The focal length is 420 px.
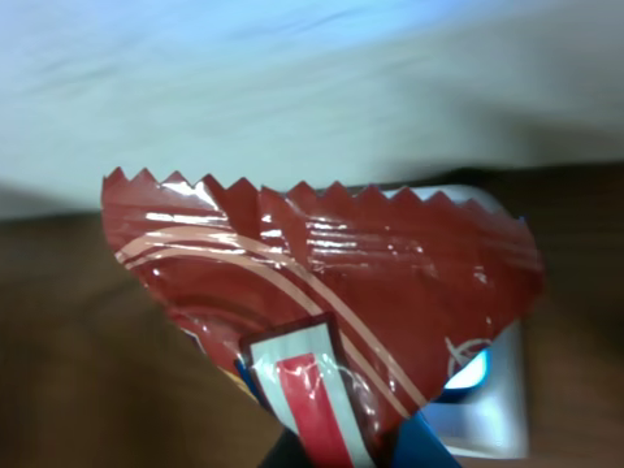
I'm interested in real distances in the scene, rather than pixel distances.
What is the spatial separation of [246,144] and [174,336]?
0.508ft

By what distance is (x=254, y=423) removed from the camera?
27.2 centimetres

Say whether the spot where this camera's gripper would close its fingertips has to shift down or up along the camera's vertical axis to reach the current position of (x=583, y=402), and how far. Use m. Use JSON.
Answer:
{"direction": "down", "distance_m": 0.051}

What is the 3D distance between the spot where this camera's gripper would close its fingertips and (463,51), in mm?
158

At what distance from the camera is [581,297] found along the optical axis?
220 millimetres

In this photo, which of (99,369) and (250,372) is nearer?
(250,372)

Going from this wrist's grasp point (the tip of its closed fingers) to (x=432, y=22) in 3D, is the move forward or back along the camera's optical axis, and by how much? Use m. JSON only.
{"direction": "forward", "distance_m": 0.077}

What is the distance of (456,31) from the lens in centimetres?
17.4

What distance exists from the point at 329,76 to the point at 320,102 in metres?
0.021

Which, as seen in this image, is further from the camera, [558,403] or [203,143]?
[203,143]

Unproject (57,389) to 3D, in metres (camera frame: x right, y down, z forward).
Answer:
(-0.205, 0.126, 0.355)

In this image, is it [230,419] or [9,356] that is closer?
[230,419]

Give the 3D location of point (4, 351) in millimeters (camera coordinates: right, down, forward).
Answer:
(-278, 107, 401)

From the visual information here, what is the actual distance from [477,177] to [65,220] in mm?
395

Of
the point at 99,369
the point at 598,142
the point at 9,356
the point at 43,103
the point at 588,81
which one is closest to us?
the point at 588,81

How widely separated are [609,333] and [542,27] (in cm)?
15.6

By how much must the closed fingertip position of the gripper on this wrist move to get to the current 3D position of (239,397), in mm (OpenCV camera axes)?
(-54, 74, 189)

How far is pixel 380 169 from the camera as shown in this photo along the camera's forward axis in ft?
0.930

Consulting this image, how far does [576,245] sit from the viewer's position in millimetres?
231

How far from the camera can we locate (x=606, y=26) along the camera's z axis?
0.161 m

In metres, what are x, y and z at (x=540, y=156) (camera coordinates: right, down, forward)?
(0.140, -0.047, 0.247)

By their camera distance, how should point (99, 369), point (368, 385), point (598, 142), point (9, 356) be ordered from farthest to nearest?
point (9, 356) → point (99, 369) → point (598, 142) → point (368, 385)

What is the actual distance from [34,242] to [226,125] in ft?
1.003

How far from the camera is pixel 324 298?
0.068 m

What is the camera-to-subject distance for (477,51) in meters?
0.182

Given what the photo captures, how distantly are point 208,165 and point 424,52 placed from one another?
177mm

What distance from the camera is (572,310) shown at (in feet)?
0.721
